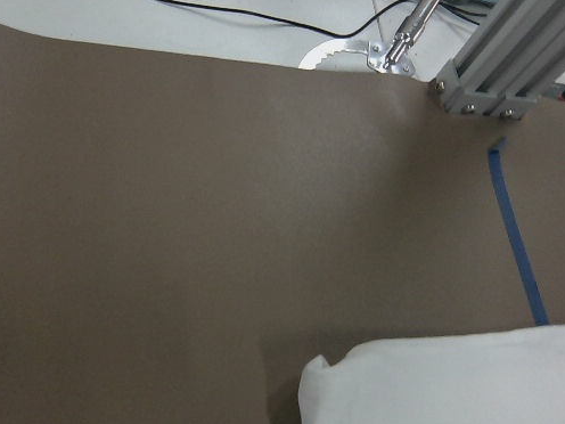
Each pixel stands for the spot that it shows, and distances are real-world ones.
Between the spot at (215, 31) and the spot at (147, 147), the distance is 24.9 centimetres.
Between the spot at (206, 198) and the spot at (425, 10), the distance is 37.1 centimetres.
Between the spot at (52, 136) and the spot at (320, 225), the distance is 16.2 centimetres.
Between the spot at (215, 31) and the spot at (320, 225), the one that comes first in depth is the spot at (320, 225).
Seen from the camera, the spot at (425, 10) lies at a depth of 55.1 centimetres.
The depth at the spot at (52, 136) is 29.4 centimetres.
